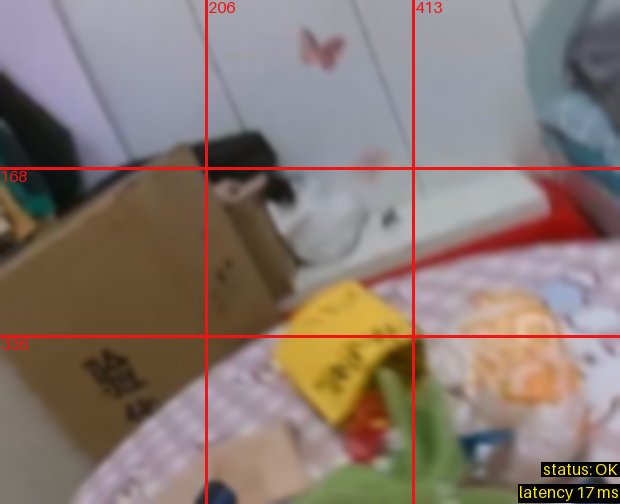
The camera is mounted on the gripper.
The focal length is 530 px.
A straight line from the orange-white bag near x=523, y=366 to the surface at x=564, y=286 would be 0.14m long.
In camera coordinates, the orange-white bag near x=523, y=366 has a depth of 0.18m.
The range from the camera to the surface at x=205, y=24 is 1.36m.
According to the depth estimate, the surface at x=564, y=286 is 0.30m from the camera.
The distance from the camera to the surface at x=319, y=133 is 1.46m.
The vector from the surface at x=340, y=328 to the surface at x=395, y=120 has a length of 1.23m.
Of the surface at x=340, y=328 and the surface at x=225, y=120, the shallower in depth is the surface at x=340, y=328.
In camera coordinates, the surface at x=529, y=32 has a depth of 1.28m.
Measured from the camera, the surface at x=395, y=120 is 1.43m away.
